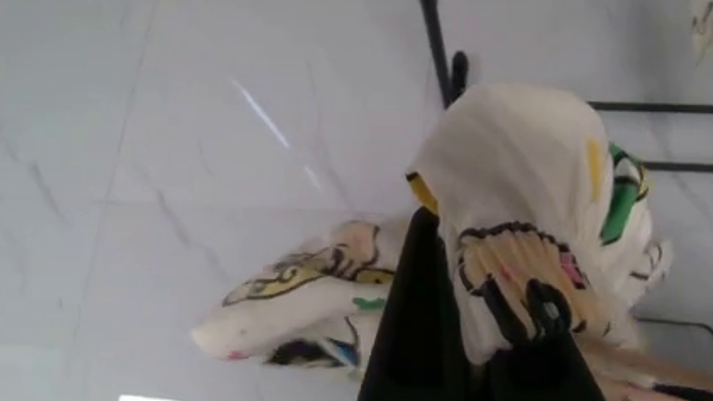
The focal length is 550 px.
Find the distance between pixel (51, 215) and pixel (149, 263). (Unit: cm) 29.1 cm.
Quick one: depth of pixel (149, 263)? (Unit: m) 1.280 m.
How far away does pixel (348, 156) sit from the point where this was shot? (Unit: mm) 1271 mm.
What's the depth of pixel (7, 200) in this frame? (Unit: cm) 140.7 cm.
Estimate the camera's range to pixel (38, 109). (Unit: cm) 147.4 cm.
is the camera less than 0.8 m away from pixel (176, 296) No.
